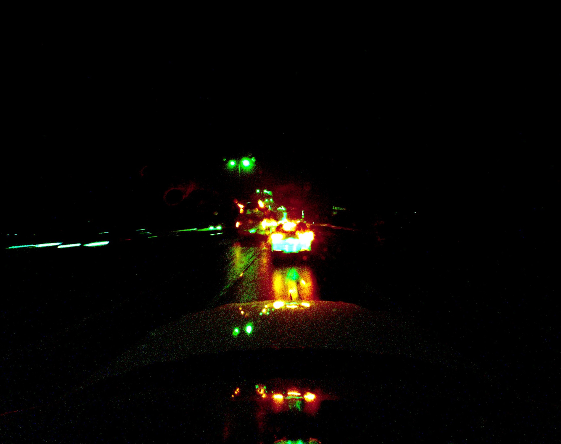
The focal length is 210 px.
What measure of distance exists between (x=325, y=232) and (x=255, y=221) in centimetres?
1278

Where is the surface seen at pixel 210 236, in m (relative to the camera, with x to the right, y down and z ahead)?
(-6.34, 1.29, 17.90)

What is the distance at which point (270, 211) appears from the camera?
25.6 m

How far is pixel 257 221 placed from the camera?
1811 cm

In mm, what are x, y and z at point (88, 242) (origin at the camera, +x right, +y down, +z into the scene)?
(-10124, 1098, 10858)

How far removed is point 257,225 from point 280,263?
10642mm

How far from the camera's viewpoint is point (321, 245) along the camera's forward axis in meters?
13.0

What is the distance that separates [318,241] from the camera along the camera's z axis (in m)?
15.7

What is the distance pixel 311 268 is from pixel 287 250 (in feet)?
5.70

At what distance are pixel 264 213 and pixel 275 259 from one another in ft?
33.0

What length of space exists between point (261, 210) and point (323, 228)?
62.3ft

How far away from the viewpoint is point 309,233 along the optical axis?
8.90 metres

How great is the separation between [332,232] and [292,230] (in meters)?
17.3

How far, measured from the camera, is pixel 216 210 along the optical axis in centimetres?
7882

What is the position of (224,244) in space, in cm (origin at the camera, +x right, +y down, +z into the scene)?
(-412, 158, 1445)

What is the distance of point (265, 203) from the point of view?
720 inches

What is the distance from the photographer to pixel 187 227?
35.3m

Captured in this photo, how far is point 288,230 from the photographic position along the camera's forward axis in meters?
8.44
